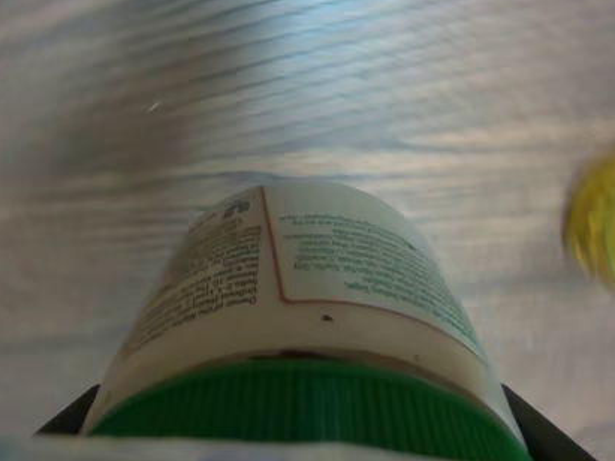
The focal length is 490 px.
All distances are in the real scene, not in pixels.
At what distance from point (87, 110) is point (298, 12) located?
0.09m

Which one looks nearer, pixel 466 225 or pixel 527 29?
pixel 527 29

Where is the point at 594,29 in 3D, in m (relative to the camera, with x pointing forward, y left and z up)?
(0.209, -0.120, 0.084)

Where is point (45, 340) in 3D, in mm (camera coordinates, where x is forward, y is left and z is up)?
(225, 125, -53)

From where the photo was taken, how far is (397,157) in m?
0.22

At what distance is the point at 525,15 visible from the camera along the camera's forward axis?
20.4 cm

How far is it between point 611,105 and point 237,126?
6.52 inches

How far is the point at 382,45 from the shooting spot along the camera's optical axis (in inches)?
7.88

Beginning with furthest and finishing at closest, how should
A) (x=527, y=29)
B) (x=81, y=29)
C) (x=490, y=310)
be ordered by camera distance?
(x=490, y=310), (x=527, y=29), (x=81, y=29)

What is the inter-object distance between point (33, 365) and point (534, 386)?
26.4cm

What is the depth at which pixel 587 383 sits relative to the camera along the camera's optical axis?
0.908ft

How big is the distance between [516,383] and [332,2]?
0.22m

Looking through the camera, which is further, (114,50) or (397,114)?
(397,114)

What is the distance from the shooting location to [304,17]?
0.633 feet

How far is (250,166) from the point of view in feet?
0.69

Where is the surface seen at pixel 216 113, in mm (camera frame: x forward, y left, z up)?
(201, 38, 48)

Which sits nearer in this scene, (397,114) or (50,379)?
(397,114)

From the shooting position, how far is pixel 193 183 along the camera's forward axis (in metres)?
0.21

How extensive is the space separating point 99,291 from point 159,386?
168mm

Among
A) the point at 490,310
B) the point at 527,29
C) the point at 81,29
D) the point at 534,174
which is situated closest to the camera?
the point at 81,29

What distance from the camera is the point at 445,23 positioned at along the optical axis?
0.658 feet

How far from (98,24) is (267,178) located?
8.9cm

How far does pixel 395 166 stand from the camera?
21.9cm
